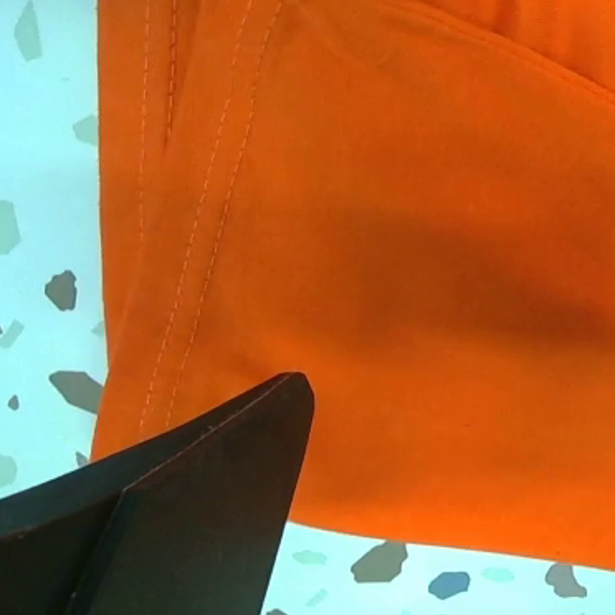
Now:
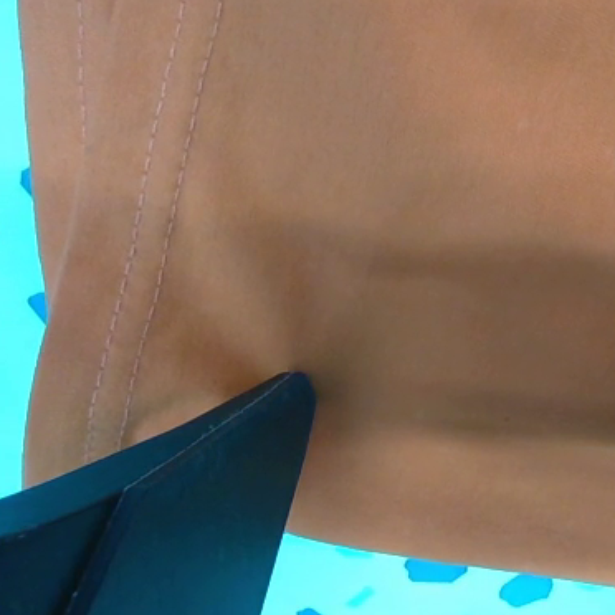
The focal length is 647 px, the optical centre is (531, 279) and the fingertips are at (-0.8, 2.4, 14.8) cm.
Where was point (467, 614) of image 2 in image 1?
[404, 607]
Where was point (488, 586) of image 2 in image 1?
[419, 582]
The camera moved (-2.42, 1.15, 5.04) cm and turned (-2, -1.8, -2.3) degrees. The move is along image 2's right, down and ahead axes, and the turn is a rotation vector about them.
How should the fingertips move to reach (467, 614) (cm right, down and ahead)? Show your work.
Same point in image 1: (404, 607)
Lens distortion: small
Without the rotation = (404, 607) rotated by (2, 1.8, 2.3) degrees = (415, 572)
Disparity in x = 415 − 467 = -52 px
Pixels from centre = 415 − 531 = -116 px
Depth = (focal length × move right − pixels from centre × move ahead) / disparity = (647 × (-2.42) − (-116) × 5.04) / (-52) = (-1565.74 − (-584.64)) / (-52) = -981.1 / (-52) = 18.9 cm
Right of the camera = (x − centre x) × depth / focal length = (467 − 531) × 18.9 / 647 = -1.9 cm
Down from the camera = (y − centre y) × depth / focal length = (614 − 279) × 18.9 / 647 = 9.8 cm
From the fingertips = (right, down, depth) − fingertips = (-1.9, 9.8, 18.9) − (-0.8, 2.4, 14.8) = (-1.1, 7.4, 4.1) cm
If I closed now, would that point be between the fingertips? no
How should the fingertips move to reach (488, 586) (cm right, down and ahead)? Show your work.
Same point in image 1: (419, 582)
Lens distortion: small
Without the rotation = (419, 582) rotated by (2, 1.8, 2.3) degrees = (430, 549)
Disparity in x = 430 − 488 = -58 px
Pixels from centre = 430 − 531 = -101 px
Depth = (focal length × move right − pixels from centre × move ahead) / disparity = (647 × (-2.42) − (-101) × 5.04) / (-58) = (-1565.74 − (-509.04)) / (-58) = -1056.7 / (-58) = 18.2 cm
Right of the camera = (x − centre x) × depth / focal length = (488 − 531) × 18.2 / 647 = -1.2 cm
Down from the camera = (y − centre y) × depth / focal length = (586 − 279) × 18.2 / 647 = 8.6 cm
From the fingertips = (right, down, depth) − fingertips = (-1.2, 8.6, 18.2) − (-0.8, 2.4, 14.8) = (-0.4, 6.2, 3.4) cm
If I closed now, would that point be between the fingertips? no
